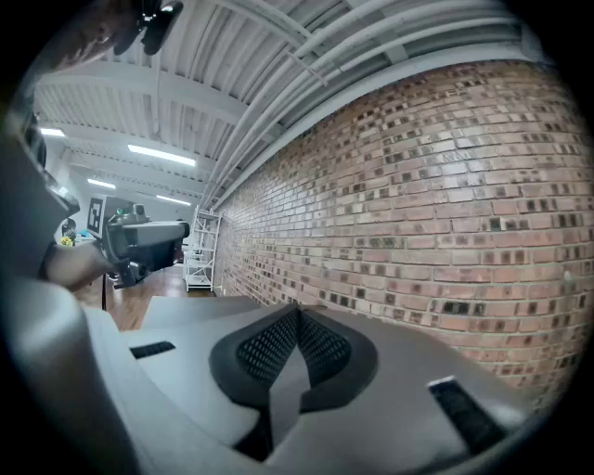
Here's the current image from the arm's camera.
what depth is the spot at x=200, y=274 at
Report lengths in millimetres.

Looks like 3688 mm.

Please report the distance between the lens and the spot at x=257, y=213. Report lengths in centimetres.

It's about 162.5 cm away.

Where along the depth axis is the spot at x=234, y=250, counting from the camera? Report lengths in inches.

Roughly 82.1 in from the viewpoint.

